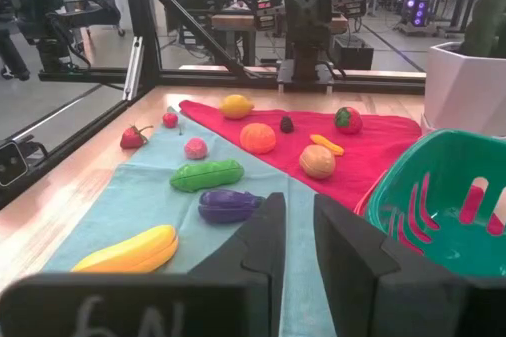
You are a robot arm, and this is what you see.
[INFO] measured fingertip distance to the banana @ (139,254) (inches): 8
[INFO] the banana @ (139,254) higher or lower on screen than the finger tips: lower
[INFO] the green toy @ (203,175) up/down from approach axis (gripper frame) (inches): down: 4
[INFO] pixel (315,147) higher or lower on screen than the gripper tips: higher
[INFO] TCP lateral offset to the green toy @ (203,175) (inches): left: 3
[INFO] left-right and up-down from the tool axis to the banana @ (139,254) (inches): left: 5 and down: 4
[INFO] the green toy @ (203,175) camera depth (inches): 15
